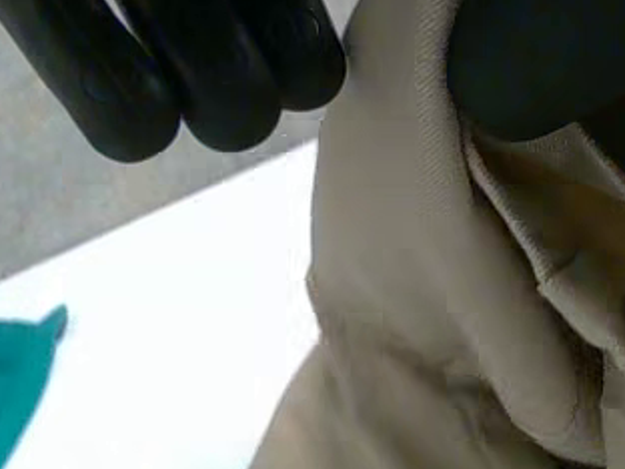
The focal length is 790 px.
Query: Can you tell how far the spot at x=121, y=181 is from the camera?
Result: Its depth is about 26.5 inches.
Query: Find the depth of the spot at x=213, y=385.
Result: The depth is 16.9 inches.
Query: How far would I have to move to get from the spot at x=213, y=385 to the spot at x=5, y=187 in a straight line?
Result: About 12.2 inches, straight-line.
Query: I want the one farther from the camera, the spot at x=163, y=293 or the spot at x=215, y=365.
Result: Farther: the spot at x=163, y=293
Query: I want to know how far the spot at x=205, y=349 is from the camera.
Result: Close to 18.1 inches.
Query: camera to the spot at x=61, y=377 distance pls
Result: That's 18.2 inches.
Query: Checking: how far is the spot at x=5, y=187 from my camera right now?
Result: 25.1 inches.
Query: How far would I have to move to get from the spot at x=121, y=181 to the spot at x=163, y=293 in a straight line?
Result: Approximately 6.9 inches.
